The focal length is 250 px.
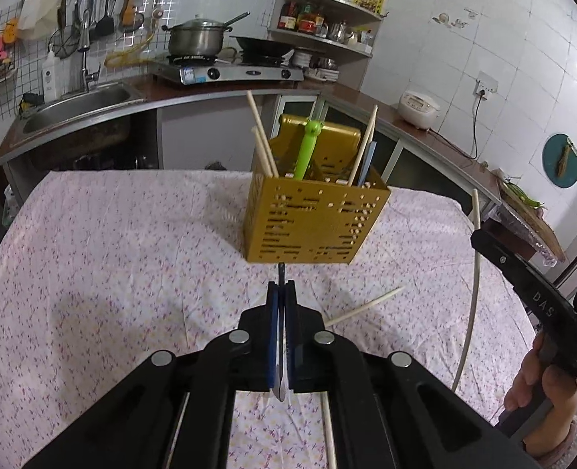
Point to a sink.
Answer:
(80, 105)

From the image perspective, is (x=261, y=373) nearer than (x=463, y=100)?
Yes

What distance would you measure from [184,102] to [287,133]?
66.9cm

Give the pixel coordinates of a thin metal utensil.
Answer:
(281, 370)

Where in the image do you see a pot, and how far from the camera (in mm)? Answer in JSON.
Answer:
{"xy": [196, 37], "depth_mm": 713}

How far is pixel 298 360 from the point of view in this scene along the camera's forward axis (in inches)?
2.70

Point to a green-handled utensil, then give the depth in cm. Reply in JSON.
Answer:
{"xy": [307, 149], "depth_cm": 27.2}

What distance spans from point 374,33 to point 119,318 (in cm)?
200.6

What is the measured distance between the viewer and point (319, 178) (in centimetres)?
31.4

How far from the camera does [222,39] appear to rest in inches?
31.69

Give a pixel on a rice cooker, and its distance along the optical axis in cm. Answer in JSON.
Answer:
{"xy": [419, 109], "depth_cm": 108.0}

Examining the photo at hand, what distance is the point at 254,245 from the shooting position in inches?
11.58

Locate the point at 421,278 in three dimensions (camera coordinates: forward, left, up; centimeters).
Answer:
(36.7, -22.2, -7.4)

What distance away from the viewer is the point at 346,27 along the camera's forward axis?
1.21 meters

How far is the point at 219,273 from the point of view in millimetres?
287

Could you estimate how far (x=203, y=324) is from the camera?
0.778ft

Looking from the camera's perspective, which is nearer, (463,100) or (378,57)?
(463,100)

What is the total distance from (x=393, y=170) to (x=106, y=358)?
1302 millimetres

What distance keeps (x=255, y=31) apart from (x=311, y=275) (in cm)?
167.9

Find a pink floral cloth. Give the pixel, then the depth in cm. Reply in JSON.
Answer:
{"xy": [120, 253], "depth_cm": 26.0}

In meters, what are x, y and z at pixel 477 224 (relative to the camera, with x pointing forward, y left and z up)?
(0.196, -0.190, 0.009)

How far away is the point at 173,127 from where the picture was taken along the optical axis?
2.684 feet

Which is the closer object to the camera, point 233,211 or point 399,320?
point 399,320
